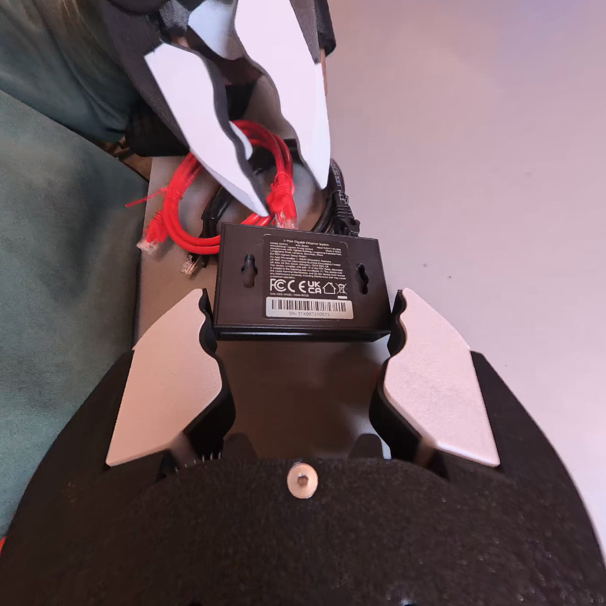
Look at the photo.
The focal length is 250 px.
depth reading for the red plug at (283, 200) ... 0.16 m.
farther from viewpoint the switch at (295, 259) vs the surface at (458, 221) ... The surface at (458, 221).
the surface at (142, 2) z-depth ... 0.11 m.
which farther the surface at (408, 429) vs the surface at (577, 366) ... The surface at (577, 366).
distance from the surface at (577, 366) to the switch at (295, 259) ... 0.13 m.
